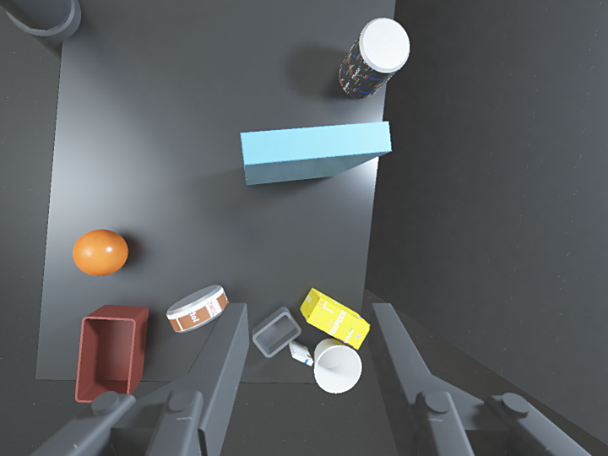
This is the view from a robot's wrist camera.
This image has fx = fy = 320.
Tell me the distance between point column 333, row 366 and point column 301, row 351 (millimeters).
84 millimeters
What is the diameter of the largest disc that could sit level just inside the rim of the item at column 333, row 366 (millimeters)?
73 millimeters
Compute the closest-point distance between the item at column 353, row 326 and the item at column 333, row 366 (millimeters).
6 millimeters
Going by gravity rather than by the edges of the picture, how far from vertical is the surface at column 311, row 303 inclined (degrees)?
0 degrees
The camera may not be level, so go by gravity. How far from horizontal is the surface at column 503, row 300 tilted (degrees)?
90 degrees
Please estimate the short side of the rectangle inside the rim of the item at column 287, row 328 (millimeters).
37 millimeters
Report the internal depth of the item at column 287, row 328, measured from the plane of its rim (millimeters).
25 millimeters
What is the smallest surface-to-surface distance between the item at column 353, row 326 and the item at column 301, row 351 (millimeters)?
52 millimeters
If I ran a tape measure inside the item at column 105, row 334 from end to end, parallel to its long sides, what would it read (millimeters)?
115 millimeters
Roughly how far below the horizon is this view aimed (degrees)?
80 degrees
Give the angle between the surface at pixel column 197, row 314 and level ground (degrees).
7 degrees
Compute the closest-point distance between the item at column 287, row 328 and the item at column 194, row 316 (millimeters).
65 millimeters
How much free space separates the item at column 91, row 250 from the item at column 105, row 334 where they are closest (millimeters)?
52 millimeters
